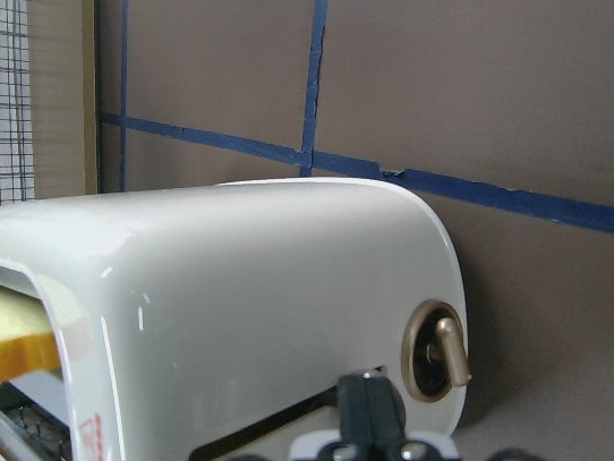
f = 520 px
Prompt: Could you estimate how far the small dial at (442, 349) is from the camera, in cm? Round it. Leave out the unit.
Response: 20

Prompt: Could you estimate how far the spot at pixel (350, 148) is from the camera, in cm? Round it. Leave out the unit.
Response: 28

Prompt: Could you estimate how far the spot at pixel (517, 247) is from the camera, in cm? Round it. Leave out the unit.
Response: 22

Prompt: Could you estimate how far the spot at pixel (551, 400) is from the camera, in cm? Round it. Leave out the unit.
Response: 22

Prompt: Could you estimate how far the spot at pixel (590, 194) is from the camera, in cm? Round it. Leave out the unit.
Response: 20

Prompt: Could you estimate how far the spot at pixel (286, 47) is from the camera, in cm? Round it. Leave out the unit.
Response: 31

